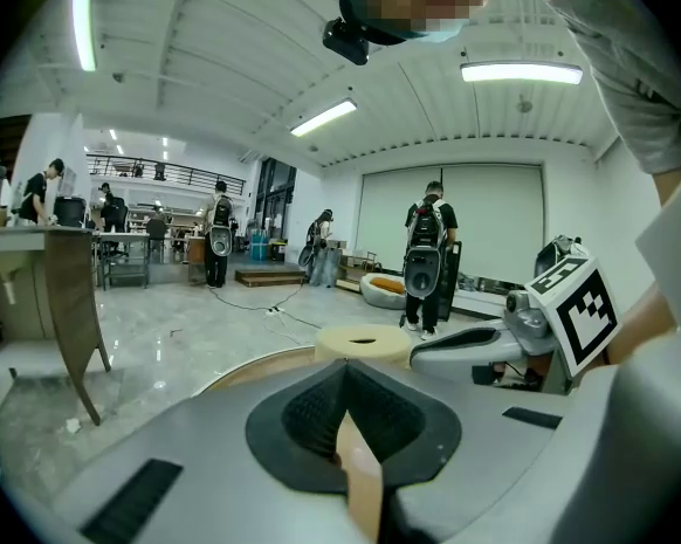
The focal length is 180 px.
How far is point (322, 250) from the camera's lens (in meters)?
3.668

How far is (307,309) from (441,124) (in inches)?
142.18

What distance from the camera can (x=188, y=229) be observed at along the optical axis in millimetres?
4555

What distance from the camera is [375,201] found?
3898 millimetres

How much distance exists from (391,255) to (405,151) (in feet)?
7.283

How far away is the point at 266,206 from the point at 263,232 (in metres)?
2.915

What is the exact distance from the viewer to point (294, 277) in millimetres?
3836

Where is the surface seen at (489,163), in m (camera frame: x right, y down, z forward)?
(2.681, -1.982, 2.307)

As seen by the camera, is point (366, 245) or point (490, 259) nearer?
point (490, 259)

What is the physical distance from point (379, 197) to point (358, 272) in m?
1.792

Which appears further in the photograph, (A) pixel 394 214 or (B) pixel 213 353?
(A) pixel 394 214

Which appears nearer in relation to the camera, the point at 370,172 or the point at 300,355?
the point at 300,355

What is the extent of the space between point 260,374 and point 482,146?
404.3 centimetres

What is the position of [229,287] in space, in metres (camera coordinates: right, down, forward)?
(-1.918, 0.259, 2.766)

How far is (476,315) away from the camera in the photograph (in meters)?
2.431

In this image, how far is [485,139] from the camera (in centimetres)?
211.6

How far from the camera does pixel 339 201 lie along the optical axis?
4293 millimetres

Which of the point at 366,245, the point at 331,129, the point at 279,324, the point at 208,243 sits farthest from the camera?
the point at 366,245

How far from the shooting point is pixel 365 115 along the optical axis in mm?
2340

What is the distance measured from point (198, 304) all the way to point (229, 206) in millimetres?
1611

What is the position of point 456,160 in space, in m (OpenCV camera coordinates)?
(2.138, -2.065, 2.589)

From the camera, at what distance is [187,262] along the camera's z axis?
2656mm

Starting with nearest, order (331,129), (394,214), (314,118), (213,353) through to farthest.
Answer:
1. (213,353)
2. (314,118)
3. (331,129)
4. (394,214)
